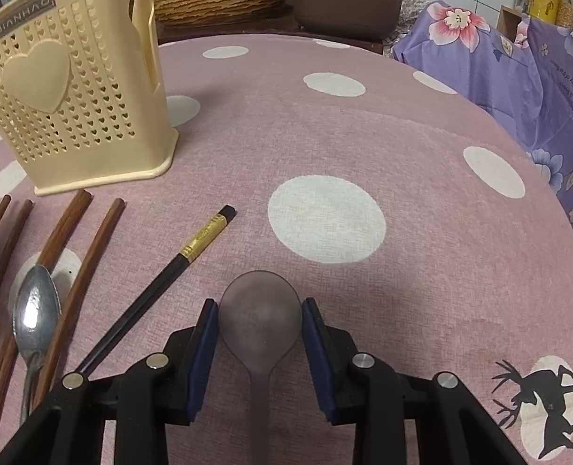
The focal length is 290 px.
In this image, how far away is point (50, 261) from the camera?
137 mm

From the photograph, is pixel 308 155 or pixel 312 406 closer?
pixel 312 406

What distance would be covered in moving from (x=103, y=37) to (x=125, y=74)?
0.092 ft

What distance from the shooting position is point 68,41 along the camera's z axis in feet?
0.314

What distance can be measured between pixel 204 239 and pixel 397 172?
5.61 inches

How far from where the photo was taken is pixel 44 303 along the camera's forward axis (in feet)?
0.362

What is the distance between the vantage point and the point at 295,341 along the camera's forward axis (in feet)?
0.390

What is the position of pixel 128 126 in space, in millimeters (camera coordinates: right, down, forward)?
(-99, -69, 156)

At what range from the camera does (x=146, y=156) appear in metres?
0.177

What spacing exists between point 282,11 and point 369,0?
11.14 inches

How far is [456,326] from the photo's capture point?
0.417 ft

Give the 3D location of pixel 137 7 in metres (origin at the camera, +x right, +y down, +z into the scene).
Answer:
(-0.081, -0.130, 0.110)

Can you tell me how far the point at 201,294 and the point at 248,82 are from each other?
253 mm

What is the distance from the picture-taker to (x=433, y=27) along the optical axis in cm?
40.4

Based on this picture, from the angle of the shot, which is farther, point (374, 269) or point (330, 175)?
point (330, 175)

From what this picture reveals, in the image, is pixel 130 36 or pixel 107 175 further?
pixel 107 175

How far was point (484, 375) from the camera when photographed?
4.29 inches

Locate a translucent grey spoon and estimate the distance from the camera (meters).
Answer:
(259, 315), 0.119 meters
